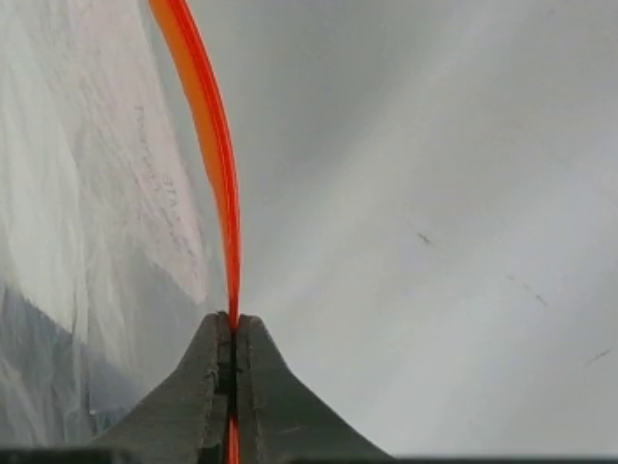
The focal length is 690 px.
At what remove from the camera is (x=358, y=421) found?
0.380m

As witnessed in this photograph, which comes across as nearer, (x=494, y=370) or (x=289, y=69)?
(x=289, y=69)

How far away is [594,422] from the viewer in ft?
1.213

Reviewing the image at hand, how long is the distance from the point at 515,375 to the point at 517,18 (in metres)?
0.176

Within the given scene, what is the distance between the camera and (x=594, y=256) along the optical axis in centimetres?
34.5

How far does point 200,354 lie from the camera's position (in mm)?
116

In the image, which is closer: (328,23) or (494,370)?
(328,23)

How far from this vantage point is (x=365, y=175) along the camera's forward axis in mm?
340

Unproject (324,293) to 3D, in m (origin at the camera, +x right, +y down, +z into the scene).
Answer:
(0.007, 0.030, 0.359)

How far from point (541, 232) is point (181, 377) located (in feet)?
0.892

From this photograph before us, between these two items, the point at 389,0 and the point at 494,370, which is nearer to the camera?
the point at 389,0

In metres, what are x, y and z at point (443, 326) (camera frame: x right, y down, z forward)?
(0.068, 0.047, 0.360)

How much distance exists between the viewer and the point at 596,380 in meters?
0.363

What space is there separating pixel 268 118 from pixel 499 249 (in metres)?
0.129

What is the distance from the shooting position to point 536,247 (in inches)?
13.59

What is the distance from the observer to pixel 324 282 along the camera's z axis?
35.7 centimetres

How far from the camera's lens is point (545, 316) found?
355 millimetres

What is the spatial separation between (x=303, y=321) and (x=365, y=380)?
0.047 m

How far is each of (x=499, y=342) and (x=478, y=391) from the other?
0.030 m

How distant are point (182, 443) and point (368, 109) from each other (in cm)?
26.9

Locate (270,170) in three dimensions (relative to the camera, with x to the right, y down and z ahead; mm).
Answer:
(-20, -31, 342)
